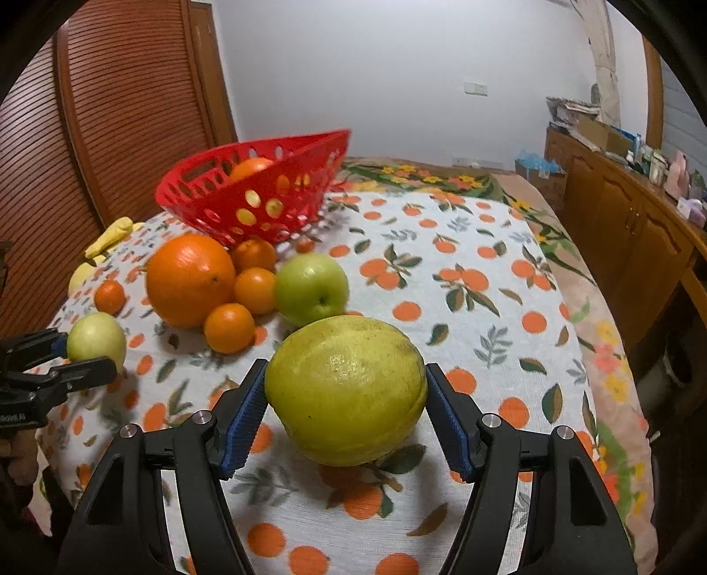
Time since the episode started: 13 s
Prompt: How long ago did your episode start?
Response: 13 seconds ago

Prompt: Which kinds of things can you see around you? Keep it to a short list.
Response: fruit, red basket, patterned tablecloth, wooden cabinets, robot grippers

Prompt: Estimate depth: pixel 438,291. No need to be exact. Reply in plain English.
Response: Approximately 21 cm.

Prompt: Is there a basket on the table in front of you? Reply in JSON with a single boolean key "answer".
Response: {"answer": true}

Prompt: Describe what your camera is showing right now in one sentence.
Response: A black gripper holds a large yellow-green fruit over a table with a fruit-patterned cloth, with oranges, a green apple and a red basket behind it and another gripper at the left.

